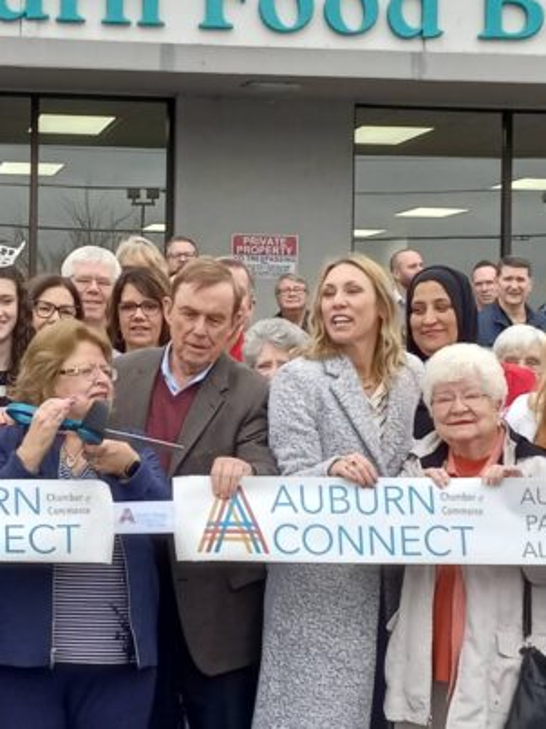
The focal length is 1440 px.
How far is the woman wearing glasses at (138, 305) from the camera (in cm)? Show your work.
Edge pixels: (138, 266), (138, 349)
True span: about 35.0 cm
Span in the image = 349 - 266 = 83 px
Distance = focal length * true span / span in the image = 1440 * 35.0 / 83 = 607.2 cm
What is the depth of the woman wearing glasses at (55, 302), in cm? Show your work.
Edge pixels: (29, 305), (79, 294)
True span: about 21.7 cm
Span in the image = sqrt((79 - 29)^2 + (305 - 294)^2) = 51 px
Distance = focal length * true span / span in the image = 1440 * 21.7 / 51 = 612.7 cm
